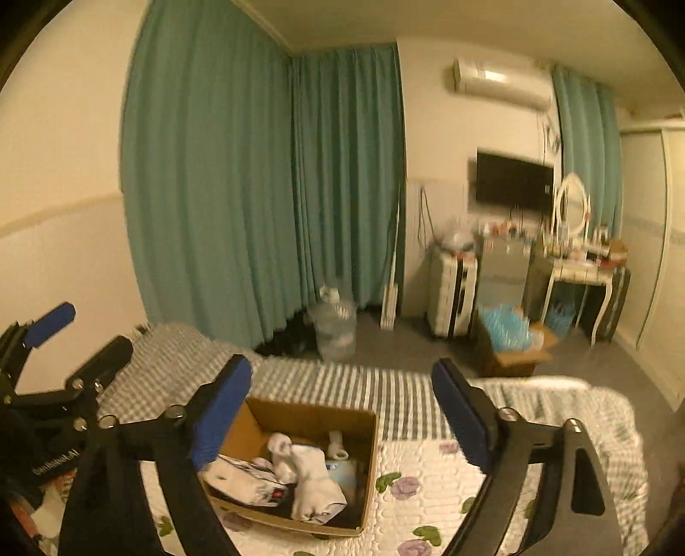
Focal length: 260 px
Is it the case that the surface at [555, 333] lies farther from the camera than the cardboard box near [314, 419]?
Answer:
yes
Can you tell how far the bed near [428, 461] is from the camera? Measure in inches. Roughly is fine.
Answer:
Looks like 14 inches.
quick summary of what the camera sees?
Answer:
A bedroom with teal curtains, a wall-mounted TV and air conditioner, and a bed in front holding an open box of assorted items, with gripper jaws in the foreground.
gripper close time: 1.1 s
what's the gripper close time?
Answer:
The gripper close time is 1.1 s.
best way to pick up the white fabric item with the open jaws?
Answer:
Pinch a loose fold of the fabric gently and lift it straight up so it doesn't snag on neighbouring items.
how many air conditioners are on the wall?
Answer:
just one
